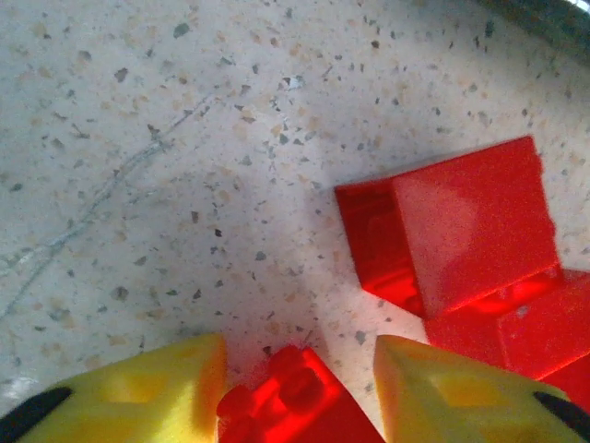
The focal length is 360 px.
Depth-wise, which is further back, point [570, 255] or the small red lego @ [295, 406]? Point [570, 255] is deeper.
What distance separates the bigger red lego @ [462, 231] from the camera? Somewhere near 7.7 cm.
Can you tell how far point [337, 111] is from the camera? Depth: 10.2 cm.
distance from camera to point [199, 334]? That's 9.4 cm.
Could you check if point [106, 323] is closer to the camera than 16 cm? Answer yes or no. Yes.
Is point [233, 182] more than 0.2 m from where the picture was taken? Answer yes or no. No.
